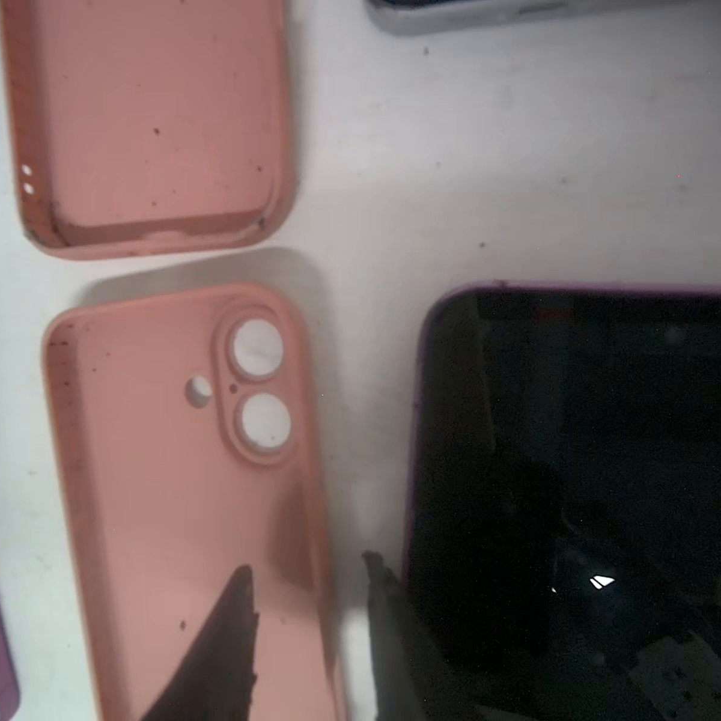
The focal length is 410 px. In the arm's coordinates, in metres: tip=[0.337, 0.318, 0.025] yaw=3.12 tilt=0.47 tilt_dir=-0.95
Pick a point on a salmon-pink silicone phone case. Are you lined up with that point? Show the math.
Salmon-pink silicone phone case: pixel (149, 94)
Going straight down, the gripper lands at: (311, 568)
Offset right in the picture ≈ -0.041 m
Offset up in the picture ≈ 0.111 m
Picture right, in the arm's axes = (cos(yaw), sin(yaw)) = (cos(3.12), sin(3.12)) = (-1.000, 0.022)
Picture up, in the arm's axes = (-sin(yaw), cos(yaw)) = (-0.022, -1.000)
Move = offset right × picture right + offset up × picture up = -0.041 × (-1.000, 0.022) + 0.111 × (-0.022, -1.000) = (0.039, -0.112) m
New position = tip + move = (0.337, 0.318) + (0.039, -0.112) = (0.376, 0.206) m
Length of the move = √(0.039² + (-0.112)²) = 0.119 m
Lined up (within 0.02 m)? 0.119 ≥ 0.02, so no
